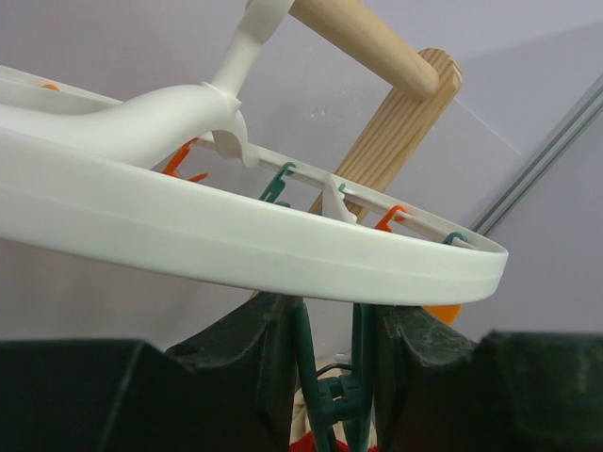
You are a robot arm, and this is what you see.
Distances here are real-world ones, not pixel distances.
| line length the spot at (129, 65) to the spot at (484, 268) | 16 inches |
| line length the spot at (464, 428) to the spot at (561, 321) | 29 inches |
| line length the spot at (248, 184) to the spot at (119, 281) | 9 inches |
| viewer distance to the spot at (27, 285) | 21 inches |
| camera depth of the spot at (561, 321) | 25 inches |
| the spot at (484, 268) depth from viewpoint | 4 inches |
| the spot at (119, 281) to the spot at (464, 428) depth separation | 21 inches |
